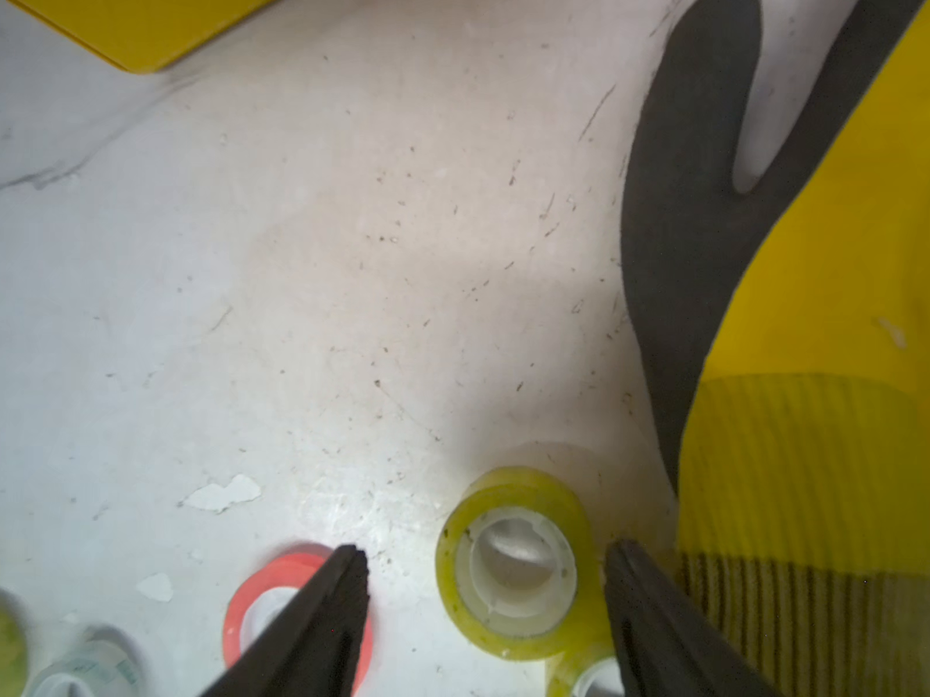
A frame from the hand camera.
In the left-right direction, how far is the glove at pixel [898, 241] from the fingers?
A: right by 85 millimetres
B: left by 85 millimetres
A
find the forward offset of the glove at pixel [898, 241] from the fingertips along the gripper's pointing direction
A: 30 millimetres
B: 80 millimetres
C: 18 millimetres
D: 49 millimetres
C
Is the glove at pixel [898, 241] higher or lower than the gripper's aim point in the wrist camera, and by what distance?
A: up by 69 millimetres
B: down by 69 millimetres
A
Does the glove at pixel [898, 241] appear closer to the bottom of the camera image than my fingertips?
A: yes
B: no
B
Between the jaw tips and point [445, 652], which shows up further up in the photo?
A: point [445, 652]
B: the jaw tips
B
